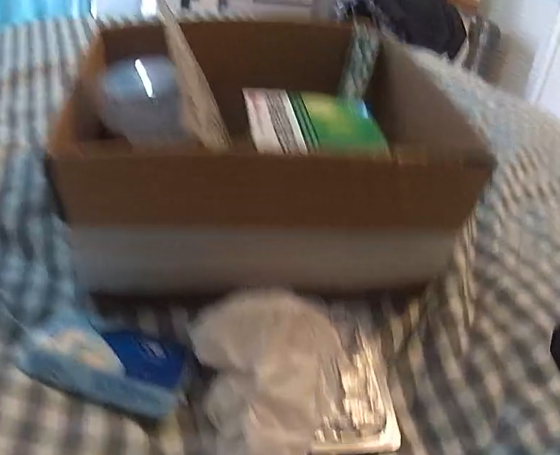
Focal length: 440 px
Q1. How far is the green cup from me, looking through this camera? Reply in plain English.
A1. I can't spot any green cup.

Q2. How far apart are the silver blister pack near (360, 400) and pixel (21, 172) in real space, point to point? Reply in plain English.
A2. Roughly 28.2 cm in a straight line.

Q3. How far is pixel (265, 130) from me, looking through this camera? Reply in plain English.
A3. It's roughly 23.7 cm from the lens.

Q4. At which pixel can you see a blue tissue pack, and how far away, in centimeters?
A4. (108, 365), 16.6 cm

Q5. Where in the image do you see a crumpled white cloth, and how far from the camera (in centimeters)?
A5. (259, 371), 17.9 cm

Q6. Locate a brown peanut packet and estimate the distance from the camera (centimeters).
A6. I'd need a view that shows the brown peanut packet, and this one doesn't.

